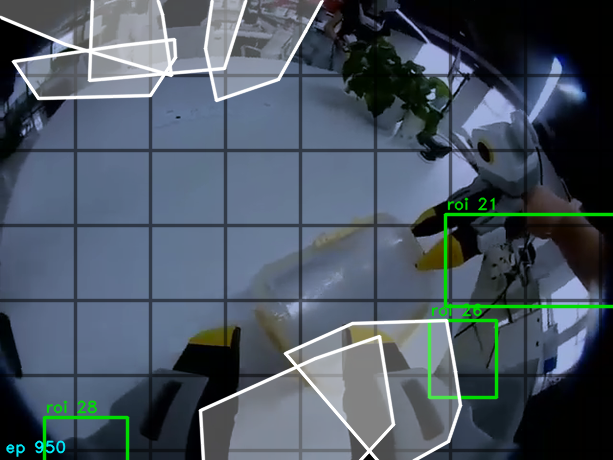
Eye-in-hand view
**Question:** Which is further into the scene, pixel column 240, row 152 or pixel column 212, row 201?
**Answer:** Pixel column 240, row 152.

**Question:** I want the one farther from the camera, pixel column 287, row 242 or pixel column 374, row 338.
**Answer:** Pixel column 287, row 242.

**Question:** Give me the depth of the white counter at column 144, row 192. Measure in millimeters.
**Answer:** Roughly 202 mm.

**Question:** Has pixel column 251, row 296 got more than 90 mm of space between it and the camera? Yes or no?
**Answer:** Yes.

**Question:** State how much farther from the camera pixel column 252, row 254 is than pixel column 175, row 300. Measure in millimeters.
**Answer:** Roughly 52 mm.

